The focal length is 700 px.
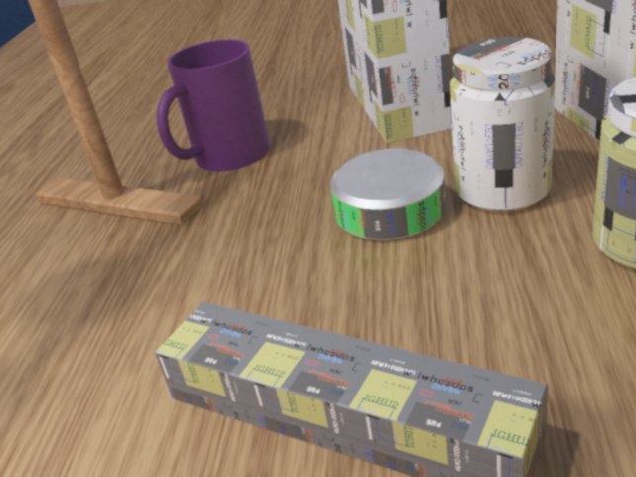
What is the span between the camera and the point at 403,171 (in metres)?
0.516

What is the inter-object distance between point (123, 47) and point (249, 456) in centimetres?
78.2

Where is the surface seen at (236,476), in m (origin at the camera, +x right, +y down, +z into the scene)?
(-0.041, 0.121, 0.355)

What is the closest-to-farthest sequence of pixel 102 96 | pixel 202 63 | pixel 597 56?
pixel 597 56, pixel 202 63, pixel 102 96

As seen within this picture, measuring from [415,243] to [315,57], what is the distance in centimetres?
42.5

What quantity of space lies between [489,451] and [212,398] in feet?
0.517

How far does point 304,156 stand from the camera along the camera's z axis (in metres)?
0.637

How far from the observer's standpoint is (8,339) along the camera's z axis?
18.87 inches

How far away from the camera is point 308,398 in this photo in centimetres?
34.2

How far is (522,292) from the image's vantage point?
0.437 metres

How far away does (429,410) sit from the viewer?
321mm

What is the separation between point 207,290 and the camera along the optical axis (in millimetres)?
490

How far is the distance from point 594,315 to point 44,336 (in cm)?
35.5

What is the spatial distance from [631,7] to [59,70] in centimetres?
42.3

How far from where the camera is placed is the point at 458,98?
481 millimetres

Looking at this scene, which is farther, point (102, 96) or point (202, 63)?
point (102, 96)

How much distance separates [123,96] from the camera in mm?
834

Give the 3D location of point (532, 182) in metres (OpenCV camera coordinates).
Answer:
(0.154, -0.040, 0.496)

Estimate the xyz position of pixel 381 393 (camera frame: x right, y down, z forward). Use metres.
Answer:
(0.030, 0.074, 0.335)

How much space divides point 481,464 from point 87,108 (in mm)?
409

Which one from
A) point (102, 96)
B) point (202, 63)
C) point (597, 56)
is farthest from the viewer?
point (102, 96)
